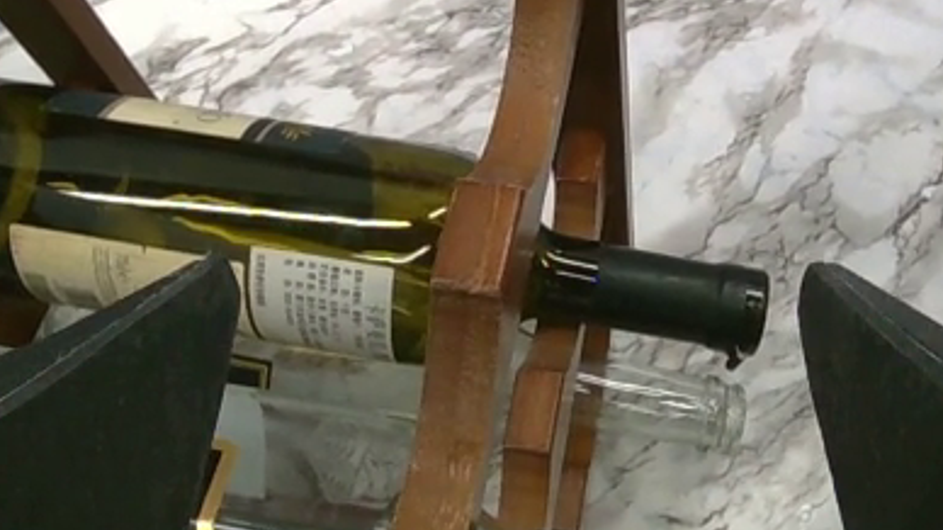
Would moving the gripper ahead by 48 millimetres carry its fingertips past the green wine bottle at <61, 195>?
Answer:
no
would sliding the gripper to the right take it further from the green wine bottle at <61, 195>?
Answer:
yes
